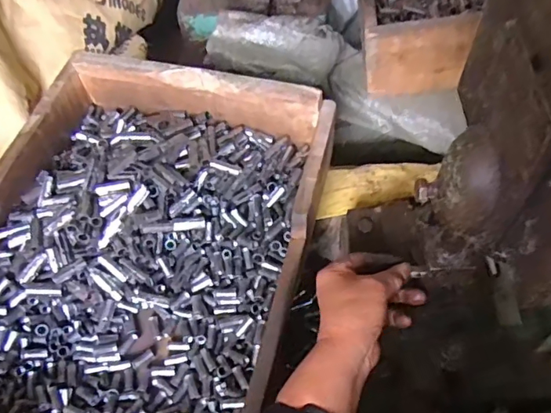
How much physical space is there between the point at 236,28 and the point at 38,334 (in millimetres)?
468

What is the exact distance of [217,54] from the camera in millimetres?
700

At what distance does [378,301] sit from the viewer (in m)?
0.417

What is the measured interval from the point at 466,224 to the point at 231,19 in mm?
485

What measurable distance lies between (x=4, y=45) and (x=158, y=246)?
46.9 cm

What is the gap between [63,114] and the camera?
61.9cm

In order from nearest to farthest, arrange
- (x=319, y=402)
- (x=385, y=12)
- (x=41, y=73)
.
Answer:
(x=319, y=402)
(x=385, y=12)
(x=41, y=73)

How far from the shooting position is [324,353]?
395mm

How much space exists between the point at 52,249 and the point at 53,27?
0.475 metres

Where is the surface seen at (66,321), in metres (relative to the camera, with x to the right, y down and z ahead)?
(-0.223, 0.123, 0.520)

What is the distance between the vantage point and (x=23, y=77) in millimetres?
798

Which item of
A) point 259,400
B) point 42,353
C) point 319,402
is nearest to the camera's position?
point 319,402

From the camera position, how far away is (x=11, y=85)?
757 mm

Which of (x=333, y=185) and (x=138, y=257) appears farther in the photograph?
(x=333, y=185)

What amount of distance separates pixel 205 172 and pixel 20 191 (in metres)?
0.209

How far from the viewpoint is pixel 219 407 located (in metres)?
0.465

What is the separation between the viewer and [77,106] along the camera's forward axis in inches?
25.31

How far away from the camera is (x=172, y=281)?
1.820 ft

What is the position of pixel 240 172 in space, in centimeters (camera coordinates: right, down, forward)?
(-4.3, -3.8, 60.4)

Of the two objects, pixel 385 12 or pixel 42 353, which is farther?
pixel 385 12

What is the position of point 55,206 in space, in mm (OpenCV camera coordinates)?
(-240, 2, 542)

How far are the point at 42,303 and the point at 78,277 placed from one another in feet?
0.155

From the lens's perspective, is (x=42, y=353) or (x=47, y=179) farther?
(x=47, y=179)
